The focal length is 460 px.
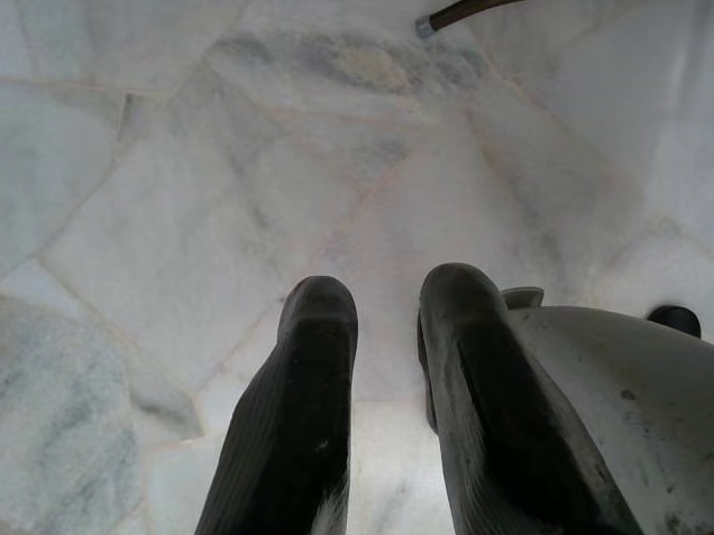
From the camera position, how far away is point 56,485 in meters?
0.69

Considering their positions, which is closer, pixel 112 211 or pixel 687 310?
pixel 687 310

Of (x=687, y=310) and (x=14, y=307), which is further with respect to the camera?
(x=14, y=307)

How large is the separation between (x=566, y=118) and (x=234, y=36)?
494mm

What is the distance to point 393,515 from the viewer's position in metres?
0.64

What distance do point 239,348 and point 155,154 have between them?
12.57 inches

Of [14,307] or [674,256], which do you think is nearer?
[674,256]

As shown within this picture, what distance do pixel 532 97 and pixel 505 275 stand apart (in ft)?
0.83

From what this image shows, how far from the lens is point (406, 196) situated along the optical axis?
0.65 m

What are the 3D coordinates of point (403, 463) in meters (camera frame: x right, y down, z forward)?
(0.065, 0.273, 0.636)

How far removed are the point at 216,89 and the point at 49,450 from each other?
1.974ft

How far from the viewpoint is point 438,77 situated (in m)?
0.65

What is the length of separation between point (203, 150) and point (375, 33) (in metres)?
0.30

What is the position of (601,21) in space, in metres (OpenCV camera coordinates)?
(0.341, -0.344, 0.632)

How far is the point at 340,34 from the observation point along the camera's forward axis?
0.66 m

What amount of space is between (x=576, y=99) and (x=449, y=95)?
17.3cm

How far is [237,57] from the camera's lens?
0.68 meters

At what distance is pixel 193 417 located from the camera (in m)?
0.67

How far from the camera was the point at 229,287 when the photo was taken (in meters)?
0.68

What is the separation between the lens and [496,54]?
25.22 inches

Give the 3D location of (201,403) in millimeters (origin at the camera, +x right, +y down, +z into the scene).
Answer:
(-228, 200, 674)
